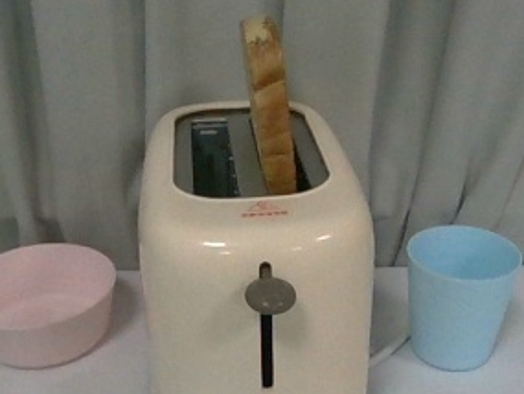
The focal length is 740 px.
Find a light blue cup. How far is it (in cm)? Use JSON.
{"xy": [475, 282], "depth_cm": 46.7}
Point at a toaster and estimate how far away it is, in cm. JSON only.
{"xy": [258, 280], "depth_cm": 35.3}
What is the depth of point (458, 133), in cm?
53.9
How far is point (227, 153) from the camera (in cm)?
47.7
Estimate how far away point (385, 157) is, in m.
0.563
